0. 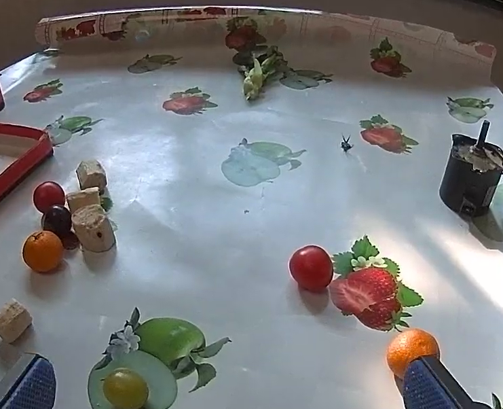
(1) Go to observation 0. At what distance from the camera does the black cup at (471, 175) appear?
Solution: ~35.9 cm.
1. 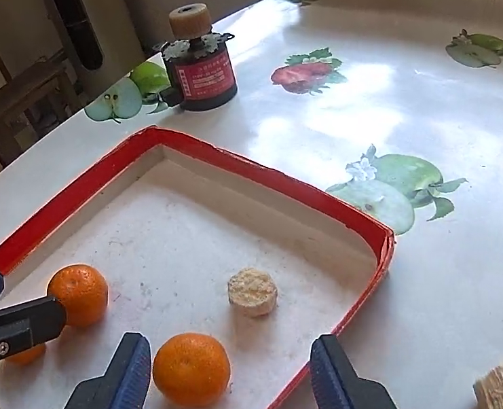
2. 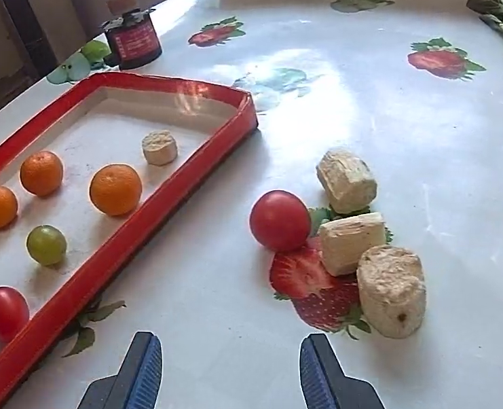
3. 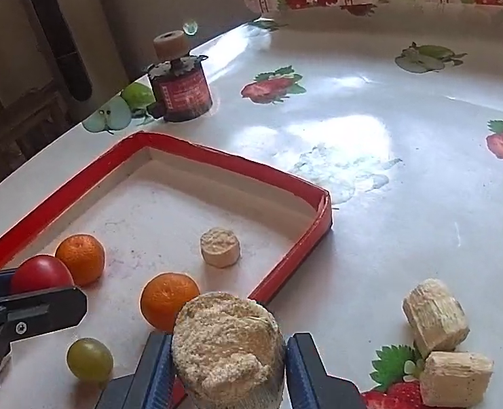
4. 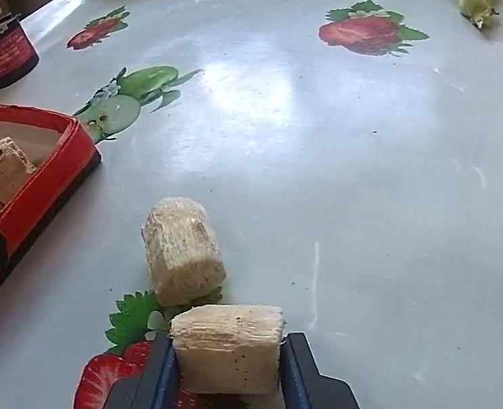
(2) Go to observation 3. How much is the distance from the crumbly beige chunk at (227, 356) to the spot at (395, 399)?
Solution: ~12.2 cm.
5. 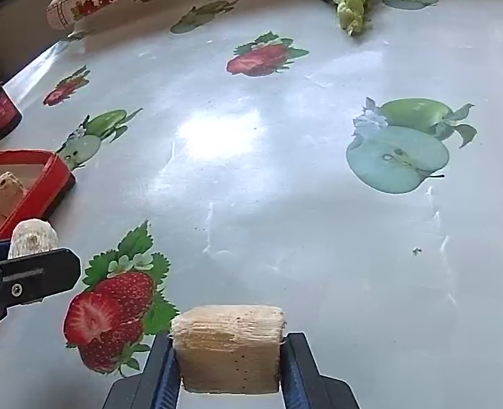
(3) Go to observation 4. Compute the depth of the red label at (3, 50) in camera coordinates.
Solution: ~33.0 cm.
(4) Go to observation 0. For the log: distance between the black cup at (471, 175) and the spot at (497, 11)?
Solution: ~116.1 cm.
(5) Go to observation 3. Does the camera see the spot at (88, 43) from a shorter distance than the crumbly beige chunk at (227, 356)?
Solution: No.
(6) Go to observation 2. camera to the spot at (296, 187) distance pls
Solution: ~26.1 cm.
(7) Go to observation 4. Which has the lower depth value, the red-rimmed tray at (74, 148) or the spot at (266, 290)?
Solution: The spot at (266, 290).
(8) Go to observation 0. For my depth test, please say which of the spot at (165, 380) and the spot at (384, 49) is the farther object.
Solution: The spot at (384, 49).
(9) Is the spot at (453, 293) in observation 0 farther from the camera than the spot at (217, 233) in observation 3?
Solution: Yes.
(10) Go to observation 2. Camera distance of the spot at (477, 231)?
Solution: ~21.1 cm.
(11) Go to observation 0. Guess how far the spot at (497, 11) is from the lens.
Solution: ~111.8 cm.
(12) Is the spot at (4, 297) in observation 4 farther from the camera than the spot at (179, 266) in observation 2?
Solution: No.
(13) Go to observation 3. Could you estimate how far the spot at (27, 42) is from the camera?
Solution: ~178.3 cm.
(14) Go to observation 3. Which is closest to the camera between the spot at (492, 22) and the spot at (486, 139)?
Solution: The spot at (486, 139).
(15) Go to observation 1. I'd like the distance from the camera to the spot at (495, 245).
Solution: ~21.3 cm.
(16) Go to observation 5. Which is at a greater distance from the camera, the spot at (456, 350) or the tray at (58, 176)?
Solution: The tray at (58, 176).
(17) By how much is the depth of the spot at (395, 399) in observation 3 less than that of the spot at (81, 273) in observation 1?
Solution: 3.2 cm.
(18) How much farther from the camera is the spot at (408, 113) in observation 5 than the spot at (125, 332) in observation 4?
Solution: 10.3 cm.
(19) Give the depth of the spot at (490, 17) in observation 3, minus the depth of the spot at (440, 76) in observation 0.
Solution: -22.1 cm.
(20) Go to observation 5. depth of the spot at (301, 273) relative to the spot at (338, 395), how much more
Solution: ~10.8 cm.
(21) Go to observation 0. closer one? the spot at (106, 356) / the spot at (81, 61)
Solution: The spot at (106, 356).
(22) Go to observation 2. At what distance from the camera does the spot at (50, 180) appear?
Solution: ~29.5 cm.
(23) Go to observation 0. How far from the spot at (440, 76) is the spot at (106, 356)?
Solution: ~68.4 cm.
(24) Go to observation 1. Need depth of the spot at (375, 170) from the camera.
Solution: ~27.3 cm.
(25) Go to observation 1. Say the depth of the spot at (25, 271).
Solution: ~25.8 cm.
